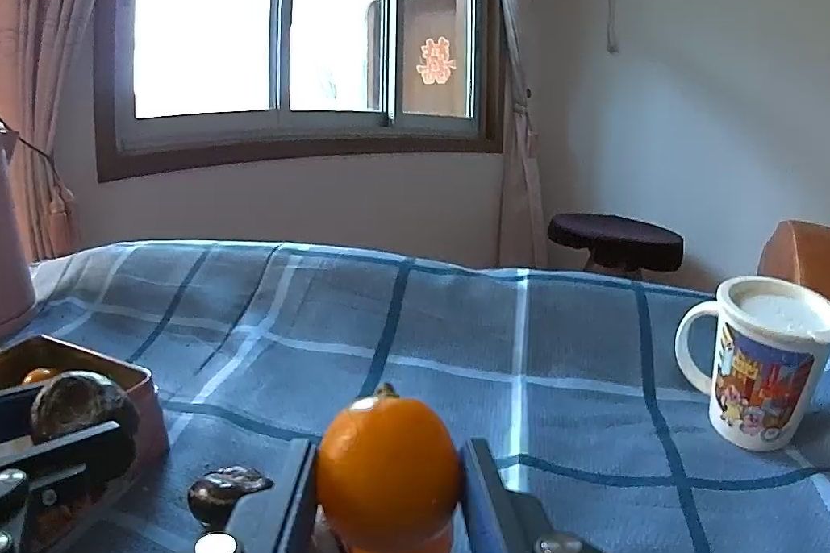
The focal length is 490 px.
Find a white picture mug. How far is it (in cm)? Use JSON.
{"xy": [777, 330], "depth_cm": 22.4}
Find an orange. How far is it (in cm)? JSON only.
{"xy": [388, 472], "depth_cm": 10.5}
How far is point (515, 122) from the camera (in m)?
2.25
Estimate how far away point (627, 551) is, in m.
0.20
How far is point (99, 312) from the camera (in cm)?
44.4
